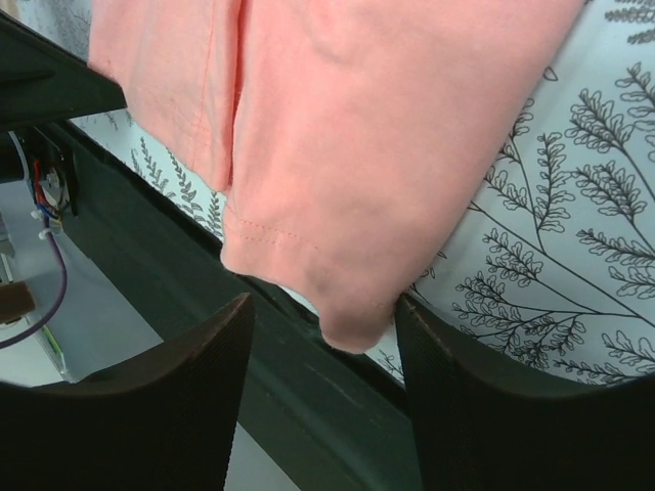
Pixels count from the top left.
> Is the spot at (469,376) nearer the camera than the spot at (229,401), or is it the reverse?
The spot at (469,376).
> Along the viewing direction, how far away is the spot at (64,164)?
Approximately 34.6 centimetres.
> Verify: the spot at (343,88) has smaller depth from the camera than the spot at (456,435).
No.
